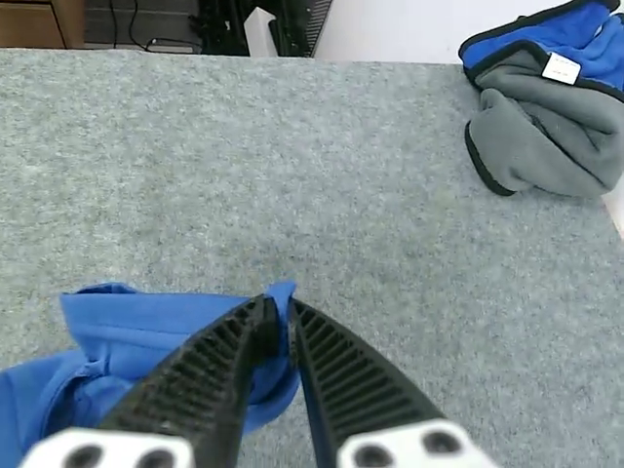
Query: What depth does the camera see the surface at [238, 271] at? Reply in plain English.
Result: The distance between the lens and the surface at [238, 271] is 0.300 m.
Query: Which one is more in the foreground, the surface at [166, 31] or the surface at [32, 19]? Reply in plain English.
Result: Comparing the surface at [166, 31] and the surface at [32, 19], the smaller distance from the camera belongs to the surface at [32, 19].
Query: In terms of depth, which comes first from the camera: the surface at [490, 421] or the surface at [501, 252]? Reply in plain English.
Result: Weighing the surface at [490, 421] against the surface at [501, 252] for camera distance, the nearer is the surface at [490, 421].
